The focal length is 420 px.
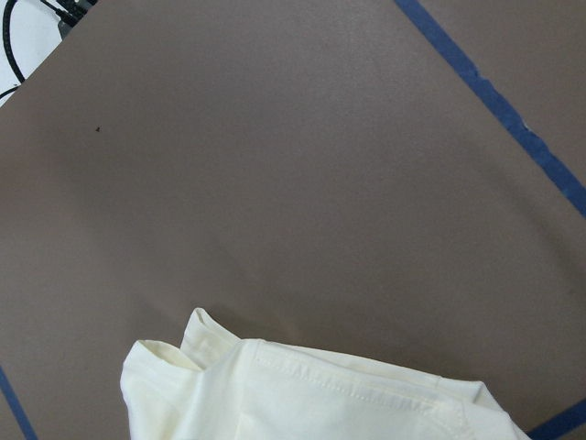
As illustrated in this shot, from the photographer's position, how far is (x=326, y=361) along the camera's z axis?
25.4cm

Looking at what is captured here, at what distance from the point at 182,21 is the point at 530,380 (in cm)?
31.4

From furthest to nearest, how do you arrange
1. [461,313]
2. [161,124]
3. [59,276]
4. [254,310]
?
[59,276]
[161,124]
[254,310]
[461,313]

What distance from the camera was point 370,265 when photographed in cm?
25.5

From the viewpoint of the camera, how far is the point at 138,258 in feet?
0.991

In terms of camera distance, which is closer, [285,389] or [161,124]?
[285,389]

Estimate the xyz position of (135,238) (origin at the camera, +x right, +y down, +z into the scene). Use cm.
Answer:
(-11.3, 1.4, 30.3)

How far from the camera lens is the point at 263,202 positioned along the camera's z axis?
277 mm

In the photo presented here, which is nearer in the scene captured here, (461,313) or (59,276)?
(461,313)

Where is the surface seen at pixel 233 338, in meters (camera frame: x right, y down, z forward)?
(-0.039, 0.077, 0.272)

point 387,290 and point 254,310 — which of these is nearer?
point 387,290

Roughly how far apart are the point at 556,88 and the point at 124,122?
0.279 m

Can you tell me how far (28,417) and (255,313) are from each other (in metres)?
0.208

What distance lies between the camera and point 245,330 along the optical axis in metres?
0.277

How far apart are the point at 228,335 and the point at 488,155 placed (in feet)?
0.628

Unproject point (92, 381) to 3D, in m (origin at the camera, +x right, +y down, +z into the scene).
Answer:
(-0.147, 0.119, 0.309)

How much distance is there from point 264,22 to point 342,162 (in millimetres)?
109

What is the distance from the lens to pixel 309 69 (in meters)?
0.271

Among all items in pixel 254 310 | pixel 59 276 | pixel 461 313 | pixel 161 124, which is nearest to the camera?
pixel 461 313

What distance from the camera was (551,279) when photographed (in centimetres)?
22.7

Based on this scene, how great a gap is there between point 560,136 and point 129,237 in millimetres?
280

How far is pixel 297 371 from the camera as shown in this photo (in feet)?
0.839

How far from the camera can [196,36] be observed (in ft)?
0.968
